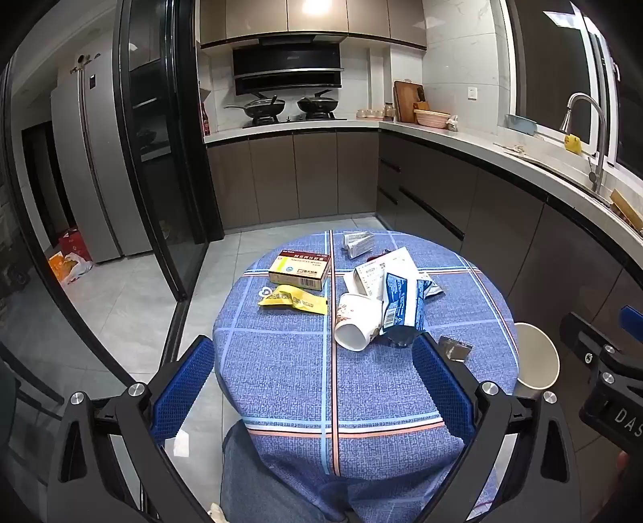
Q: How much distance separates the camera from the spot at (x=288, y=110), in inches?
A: approx. 70 in
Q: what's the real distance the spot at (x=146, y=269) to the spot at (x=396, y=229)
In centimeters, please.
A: approx. 188 cm
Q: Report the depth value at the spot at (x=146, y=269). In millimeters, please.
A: approx. 1567 mm
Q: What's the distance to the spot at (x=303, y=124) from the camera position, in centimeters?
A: approx. 148 cm
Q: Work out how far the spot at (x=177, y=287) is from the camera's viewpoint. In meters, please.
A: approx. 1.20 m
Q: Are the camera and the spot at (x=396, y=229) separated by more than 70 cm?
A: yes
